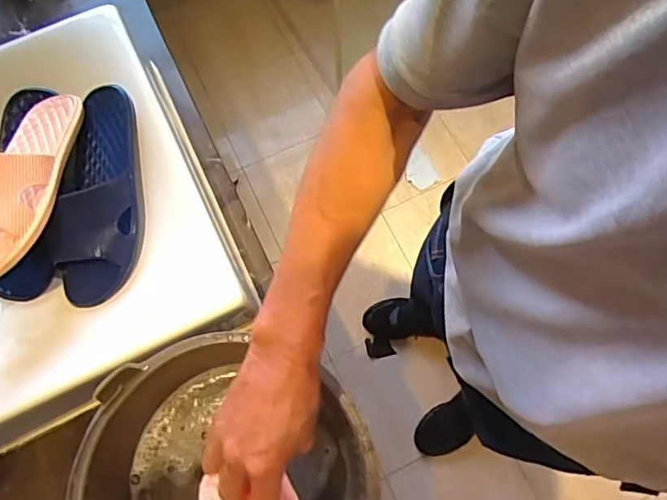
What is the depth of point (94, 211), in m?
0.58
